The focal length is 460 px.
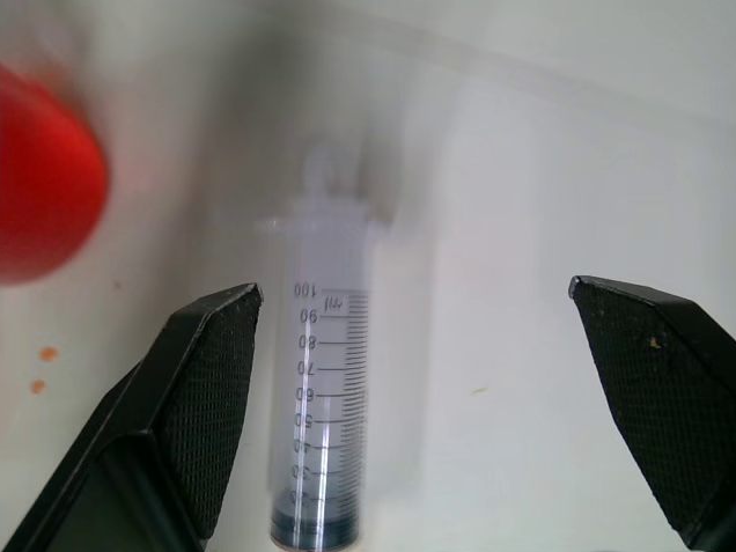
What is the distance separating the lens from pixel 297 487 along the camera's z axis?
6.98 inches

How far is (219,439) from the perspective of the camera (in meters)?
0.07

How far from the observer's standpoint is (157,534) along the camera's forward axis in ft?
0.20

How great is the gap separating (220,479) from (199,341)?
2.2 centimetres

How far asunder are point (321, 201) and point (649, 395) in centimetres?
16.3

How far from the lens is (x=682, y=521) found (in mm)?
69

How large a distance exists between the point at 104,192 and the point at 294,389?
0.13 metres

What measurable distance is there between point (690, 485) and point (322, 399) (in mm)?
135

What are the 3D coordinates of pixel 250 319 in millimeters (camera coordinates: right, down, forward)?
(-24, 9, 95)

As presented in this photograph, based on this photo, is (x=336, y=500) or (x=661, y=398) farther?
(x=336, y=500)

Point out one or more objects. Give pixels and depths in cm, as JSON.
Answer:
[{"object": "syringe", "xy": [321, 405], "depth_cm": 18.4}]

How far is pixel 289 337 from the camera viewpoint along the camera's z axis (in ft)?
0.63

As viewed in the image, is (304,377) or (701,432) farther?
(304,377)

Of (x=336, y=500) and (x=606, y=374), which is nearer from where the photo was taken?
(x=606, y=374)

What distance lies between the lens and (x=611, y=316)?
0.09 m

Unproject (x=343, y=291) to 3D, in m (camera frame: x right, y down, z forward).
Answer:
(-0.011, 0.006, 0.195)

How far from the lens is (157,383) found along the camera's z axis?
63 millimetres

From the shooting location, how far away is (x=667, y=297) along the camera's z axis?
0.08 m
